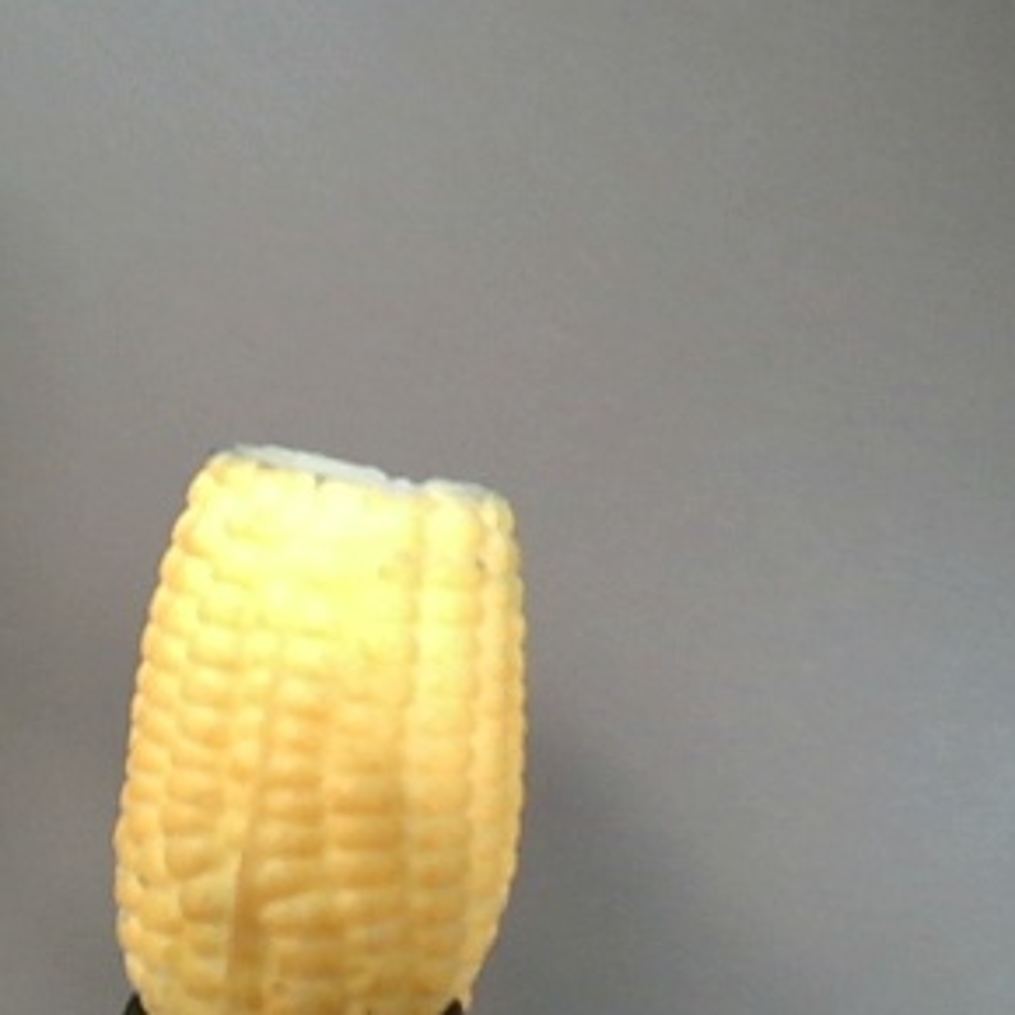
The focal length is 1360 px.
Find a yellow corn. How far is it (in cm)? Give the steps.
Location: (323, 764)
Opposite edges: (119, 923), (473, 969)
Size in pixels = sqrt((473 - 119)^2 + (969 - 923)^2) = 357 px
True size ≈ 3.8 cm
Depth = focal length * true size / size in pixels = 1360 * 3.8 / 357 = 14.5 cm
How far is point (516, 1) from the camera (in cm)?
29.8
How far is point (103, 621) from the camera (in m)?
0.322
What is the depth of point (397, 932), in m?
0.134
